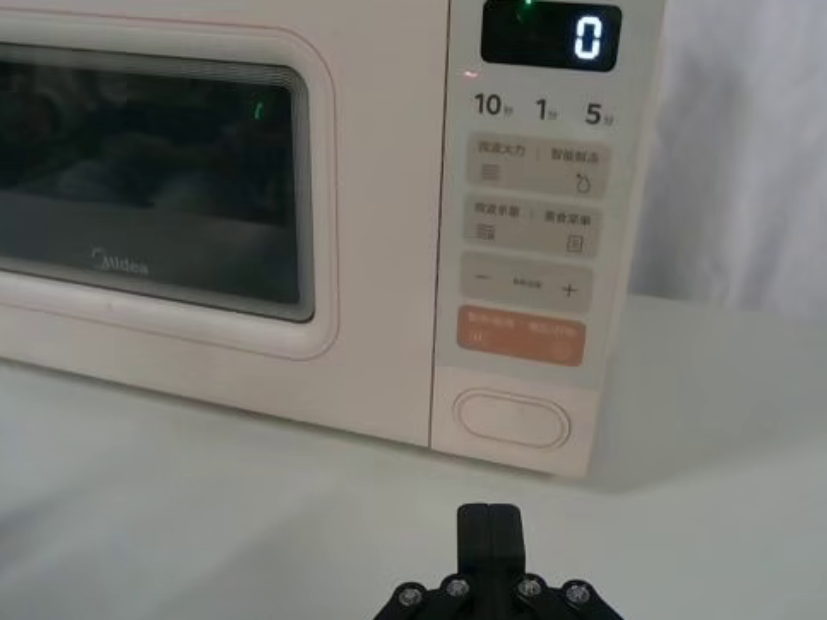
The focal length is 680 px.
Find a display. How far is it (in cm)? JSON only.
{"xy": [526, 31], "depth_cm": 26.0}
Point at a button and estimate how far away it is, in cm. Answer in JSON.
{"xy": [533, 422], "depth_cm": 32.8}
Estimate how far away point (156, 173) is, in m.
0.336
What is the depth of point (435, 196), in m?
0.296
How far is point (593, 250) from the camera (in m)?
0.287
